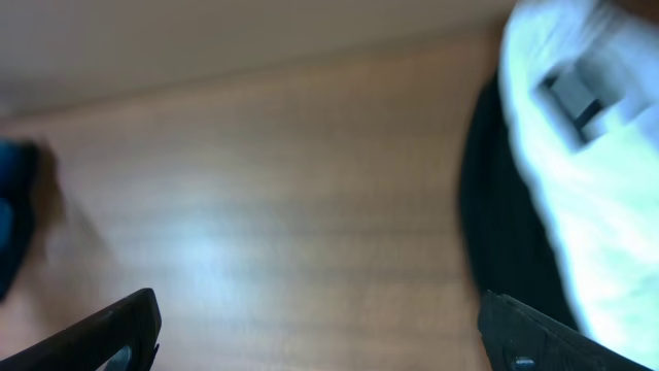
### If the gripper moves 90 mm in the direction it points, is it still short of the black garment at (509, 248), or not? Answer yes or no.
yes

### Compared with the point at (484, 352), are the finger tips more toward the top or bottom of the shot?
top

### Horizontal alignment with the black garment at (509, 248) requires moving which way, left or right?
right

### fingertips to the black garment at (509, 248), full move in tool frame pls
176 mm to the right; 118 mm down; 196 mm forward

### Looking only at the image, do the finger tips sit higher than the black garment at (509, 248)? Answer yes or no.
no

